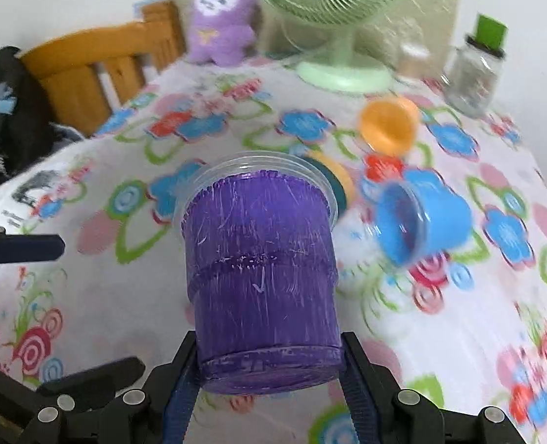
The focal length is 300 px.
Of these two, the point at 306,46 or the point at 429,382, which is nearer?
the point at 429,382

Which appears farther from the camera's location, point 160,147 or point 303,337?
point 160,147

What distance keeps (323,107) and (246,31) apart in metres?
0.243

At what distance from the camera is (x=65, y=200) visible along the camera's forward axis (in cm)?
32.7

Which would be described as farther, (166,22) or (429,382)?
(166,22)

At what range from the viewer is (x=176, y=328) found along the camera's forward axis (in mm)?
224

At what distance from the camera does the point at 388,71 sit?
480 millimetres

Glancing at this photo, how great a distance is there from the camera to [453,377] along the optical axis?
187 millimetres

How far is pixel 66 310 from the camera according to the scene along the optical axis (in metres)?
0.233

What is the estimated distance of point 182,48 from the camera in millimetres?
599

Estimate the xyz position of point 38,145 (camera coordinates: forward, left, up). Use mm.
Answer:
(724, 736, 271)

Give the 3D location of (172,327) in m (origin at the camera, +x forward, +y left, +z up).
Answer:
(0.225, 0.082, -0.084)

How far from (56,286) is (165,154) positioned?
8.14 inches

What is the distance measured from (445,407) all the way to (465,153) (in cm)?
33.8

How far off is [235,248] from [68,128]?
1.045 meters

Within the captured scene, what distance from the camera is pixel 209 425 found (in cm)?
17.6

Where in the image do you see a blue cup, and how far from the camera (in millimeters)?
(423, 221), 199 millimeters

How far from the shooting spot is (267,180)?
10.7cm
